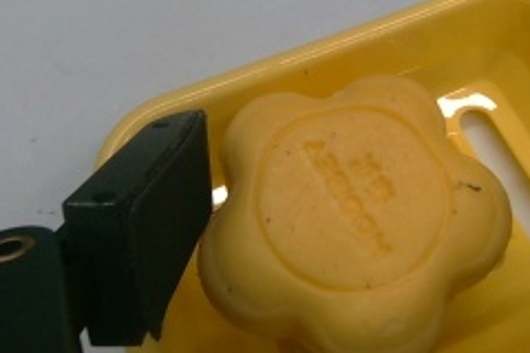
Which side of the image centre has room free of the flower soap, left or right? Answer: Left
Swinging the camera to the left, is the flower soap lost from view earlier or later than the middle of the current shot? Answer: Earlier
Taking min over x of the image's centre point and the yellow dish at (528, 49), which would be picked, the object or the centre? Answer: The centre
